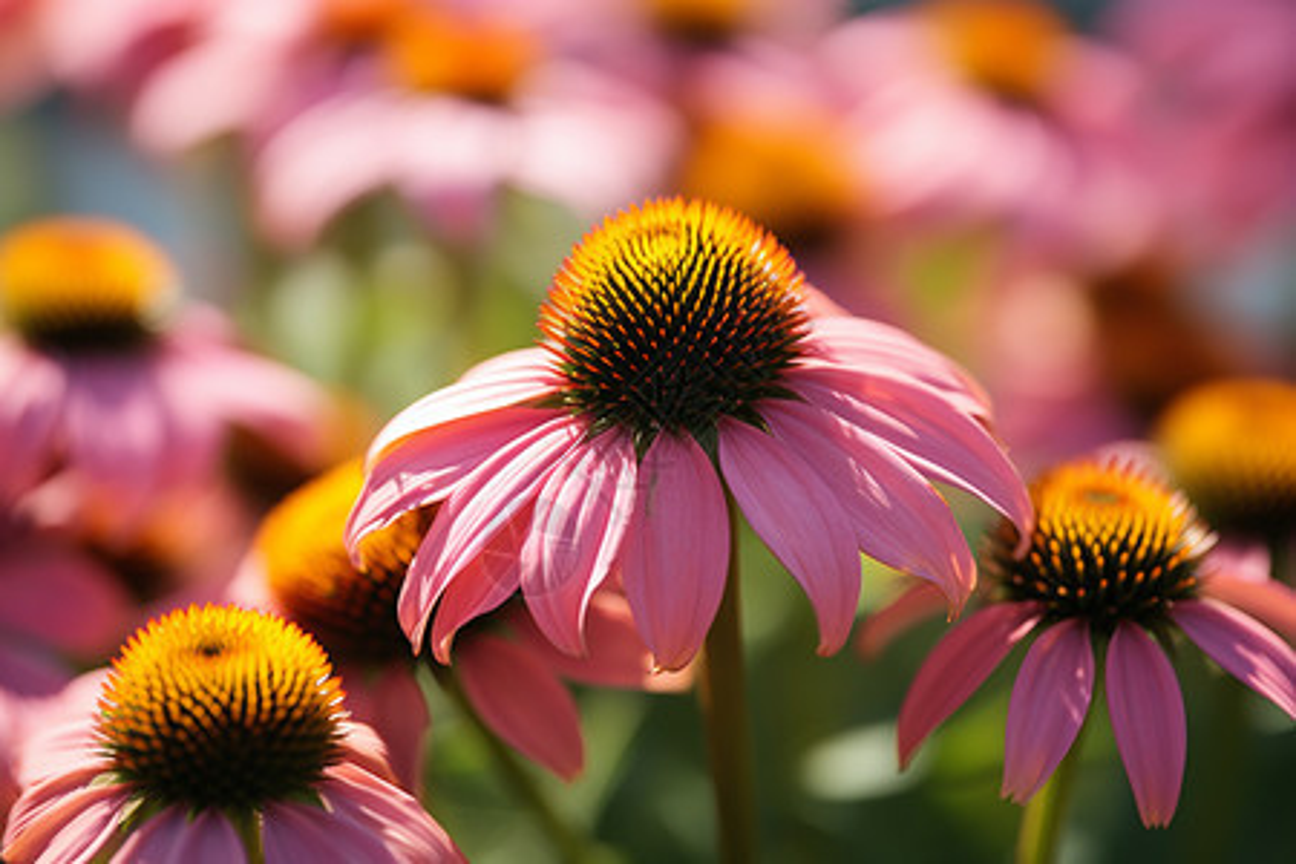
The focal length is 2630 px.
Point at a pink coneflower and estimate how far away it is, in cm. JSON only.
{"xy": [678, 442], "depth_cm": 32.2}
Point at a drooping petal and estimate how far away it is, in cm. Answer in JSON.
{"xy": [923, 433], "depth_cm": 32.4}
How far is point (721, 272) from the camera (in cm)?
33.9
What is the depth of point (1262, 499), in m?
0.41
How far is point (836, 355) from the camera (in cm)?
33.9
